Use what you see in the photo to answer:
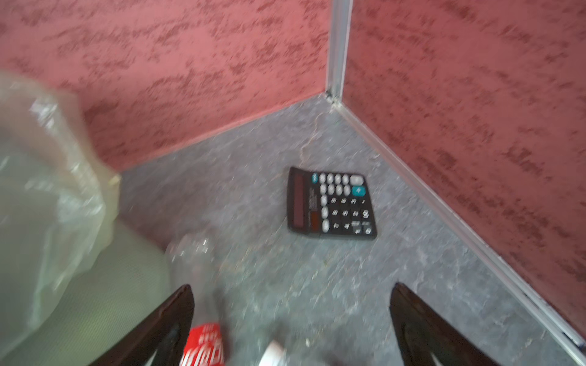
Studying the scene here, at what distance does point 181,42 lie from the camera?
375mm

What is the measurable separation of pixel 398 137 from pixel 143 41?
0.518 meters

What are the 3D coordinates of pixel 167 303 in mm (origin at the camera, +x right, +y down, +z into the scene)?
(-47, 46, 80)

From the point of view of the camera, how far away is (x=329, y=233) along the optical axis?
31.9 centimetres

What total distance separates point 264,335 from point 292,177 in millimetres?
220

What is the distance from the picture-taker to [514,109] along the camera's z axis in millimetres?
257

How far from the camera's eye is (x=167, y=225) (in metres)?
0.378

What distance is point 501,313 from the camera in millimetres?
264

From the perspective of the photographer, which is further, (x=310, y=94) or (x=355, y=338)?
(x=310, y=94)

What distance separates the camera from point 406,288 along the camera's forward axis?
8.3cm

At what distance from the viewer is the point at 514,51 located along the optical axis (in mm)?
237

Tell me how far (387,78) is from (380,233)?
293 mm

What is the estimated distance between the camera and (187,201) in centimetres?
40.4

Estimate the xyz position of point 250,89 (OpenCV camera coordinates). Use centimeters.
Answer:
(-9.5, -19.9, 49.7)

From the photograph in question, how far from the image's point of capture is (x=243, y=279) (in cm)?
31.6

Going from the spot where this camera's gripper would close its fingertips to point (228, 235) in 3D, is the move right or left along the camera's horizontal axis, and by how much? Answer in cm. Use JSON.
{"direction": "left", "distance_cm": 10.5}

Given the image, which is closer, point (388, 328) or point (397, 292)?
point (397, 292)

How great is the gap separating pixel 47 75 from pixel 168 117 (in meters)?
0.177

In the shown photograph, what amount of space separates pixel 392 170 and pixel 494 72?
0.190 m

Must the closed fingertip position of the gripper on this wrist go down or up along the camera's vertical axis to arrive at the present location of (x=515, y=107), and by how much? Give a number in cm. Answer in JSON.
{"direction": "up", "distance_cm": 13.2}

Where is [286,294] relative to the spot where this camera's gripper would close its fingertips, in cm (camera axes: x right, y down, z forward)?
(-0.4, 10.8, 20.4)

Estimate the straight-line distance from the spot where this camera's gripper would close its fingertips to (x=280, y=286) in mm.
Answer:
234

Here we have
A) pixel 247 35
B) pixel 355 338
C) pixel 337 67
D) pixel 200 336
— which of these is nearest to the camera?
pixel 200 336

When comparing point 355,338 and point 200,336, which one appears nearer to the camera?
point 200,336

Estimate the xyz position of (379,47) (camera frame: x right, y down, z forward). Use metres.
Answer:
(0.179, -0.242, 0.408)

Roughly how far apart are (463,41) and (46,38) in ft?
1.945

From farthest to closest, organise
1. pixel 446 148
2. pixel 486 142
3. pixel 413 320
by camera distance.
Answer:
1. pixel 446 148
2. pixel 486 142
3. pixel 413 320
